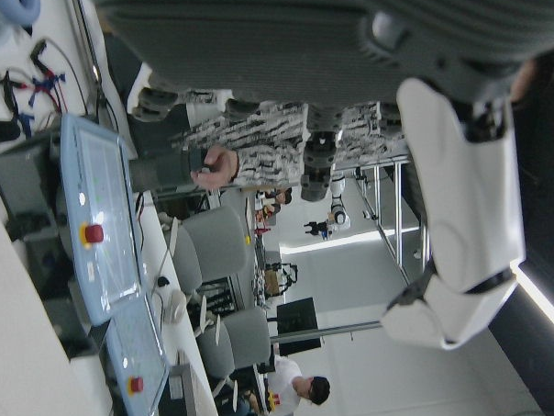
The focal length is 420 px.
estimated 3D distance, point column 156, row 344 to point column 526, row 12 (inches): 38.4
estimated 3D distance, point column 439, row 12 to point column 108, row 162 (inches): 28.5
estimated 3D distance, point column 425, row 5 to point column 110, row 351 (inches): 30.5
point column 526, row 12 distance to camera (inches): 2.3
